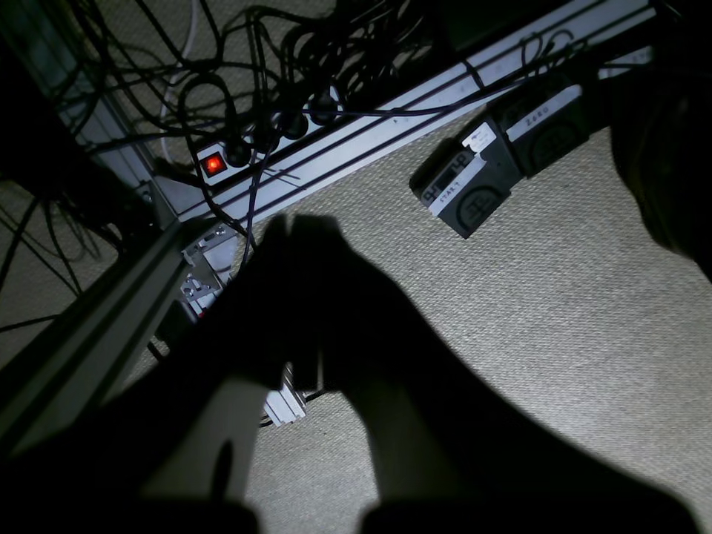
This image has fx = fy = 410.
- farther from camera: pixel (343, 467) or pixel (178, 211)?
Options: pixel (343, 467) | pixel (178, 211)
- pixel (343, 467)
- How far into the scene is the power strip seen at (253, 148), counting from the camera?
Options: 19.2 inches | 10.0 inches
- 19.2 inches
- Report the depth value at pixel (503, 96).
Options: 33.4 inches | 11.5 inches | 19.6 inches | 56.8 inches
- 19.6 inches
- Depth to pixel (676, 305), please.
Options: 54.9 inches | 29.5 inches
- 29.5 inches
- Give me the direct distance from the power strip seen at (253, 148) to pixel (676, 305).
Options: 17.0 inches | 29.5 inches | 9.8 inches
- 29.5 inches
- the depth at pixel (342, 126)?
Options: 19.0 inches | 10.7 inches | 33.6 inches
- 19.0 inches
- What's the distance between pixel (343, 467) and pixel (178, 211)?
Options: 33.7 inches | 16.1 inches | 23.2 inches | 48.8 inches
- 23.2 inches
